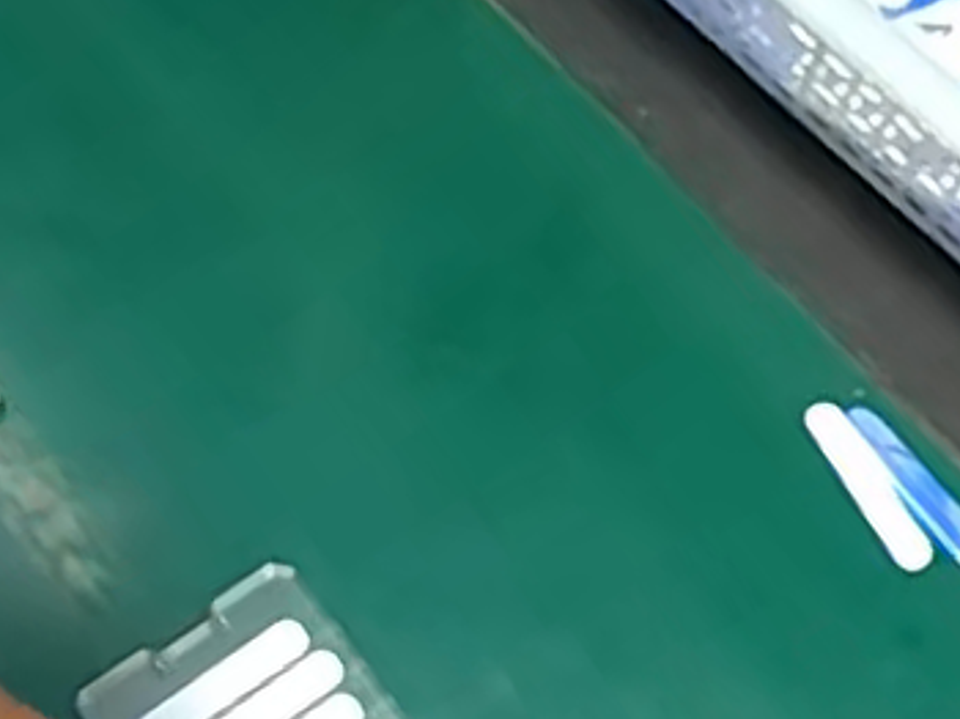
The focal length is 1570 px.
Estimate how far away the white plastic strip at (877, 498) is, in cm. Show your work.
Opposite edges: (814, 403), (925, 570)
True size ~ 5.5 cm
Apparent size = sqrt((925 - 814)**2 + (570 - 403)**2) = 201 px
Depth = focal length * true size / apparent size = 1570 * 5.5 / 201 = 43.0 cm
